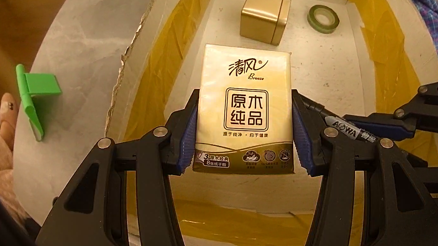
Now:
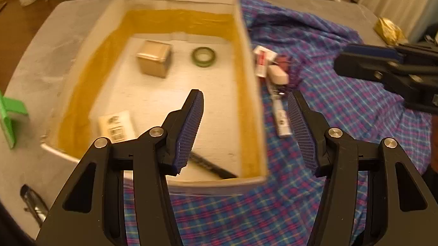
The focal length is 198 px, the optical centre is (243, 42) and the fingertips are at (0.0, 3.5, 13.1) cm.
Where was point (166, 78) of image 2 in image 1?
[278, 46]
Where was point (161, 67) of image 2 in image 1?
[277, 31]
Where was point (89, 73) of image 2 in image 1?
[171, 30]
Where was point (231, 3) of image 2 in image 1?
out of view
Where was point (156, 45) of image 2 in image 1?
out of view
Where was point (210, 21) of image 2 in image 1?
out of view
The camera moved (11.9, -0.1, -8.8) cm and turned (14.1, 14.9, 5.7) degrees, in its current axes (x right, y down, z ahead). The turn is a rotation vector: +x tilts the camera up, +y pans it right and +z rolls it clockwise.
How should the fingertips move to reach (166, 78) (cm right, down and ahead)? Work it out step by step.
Match in image 1: (278, 46)
Lens distortion: too large to triangulate
Estimated depth ≈ 32.6 cm
Right of the camera ≈ -13.6 cm
Down from the camera ≈ 6.5 cm
From the fingertips = (right, down, depth) - fingertips = (-13.6, 6.5, 32.6) - (0.0, 3.5, 13.1) = (-13.6, 3.0, 19.5) cm
Would closing now pinch that exact spot? no
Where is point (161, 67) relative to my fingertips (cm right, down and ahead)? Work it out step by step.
Match in image 1: (277, 31)
Lens distortion: too large to triangulate
Estimated depth ≈ 30.5 cm
Right of the camera ≈ -13.7 cm
Down from the camera ≈ 4.3 cm
From the fingertips = (right, down, depth) - fingertips = (-13.7, 4.3, 30.5) - (0.0, 3.5, 13.1) = (-13.7, 0.8, 17.4) cm
Would closing now pinch that exact spot? no
